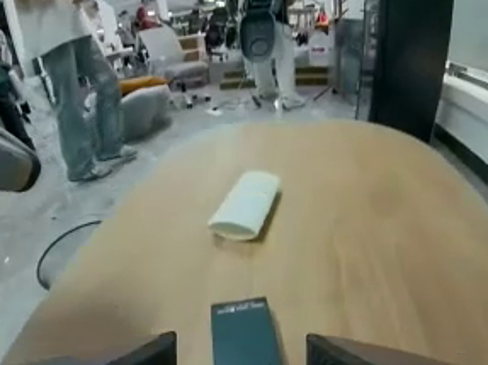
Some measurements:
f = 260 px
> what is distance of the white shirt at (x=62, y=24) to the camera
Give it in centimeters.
Somewhere near 93.7 cm.
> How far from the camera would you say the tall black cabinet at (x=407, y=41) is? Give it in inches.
39.5 in from the camera.
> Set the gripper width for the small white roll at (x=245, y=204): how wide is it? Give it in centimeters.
Around 5.3 cm, I'd say.
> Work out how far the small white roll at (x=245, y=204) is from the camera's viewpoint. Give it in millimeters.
Estimated at 272 mm.
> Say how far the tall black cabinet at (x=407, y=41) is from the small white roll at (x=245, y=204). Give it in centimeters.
About 138.7 cm apart.
